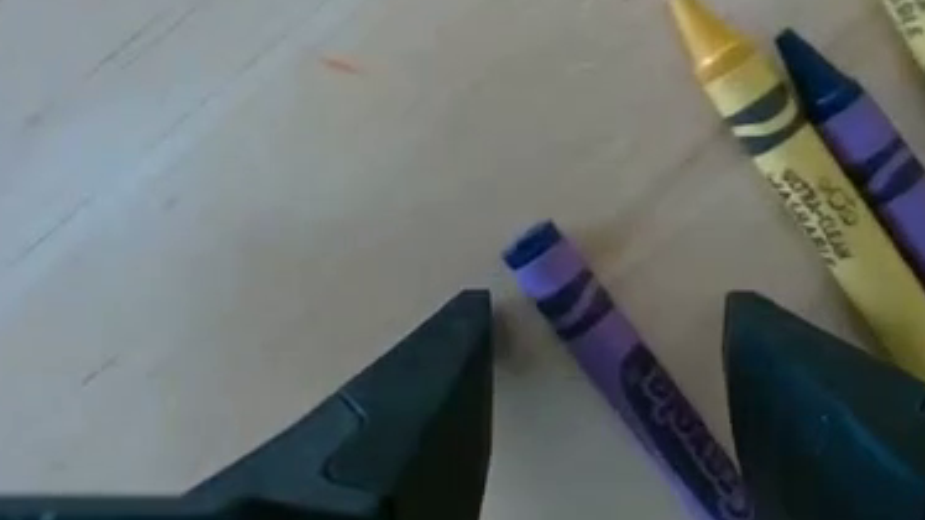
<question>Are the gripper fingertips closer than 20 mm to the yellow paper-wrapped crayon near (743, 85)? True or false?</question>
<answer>false</answer>
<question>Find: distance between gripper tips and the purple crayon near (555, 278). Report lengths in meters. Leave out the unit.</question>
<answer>0.015</answer>
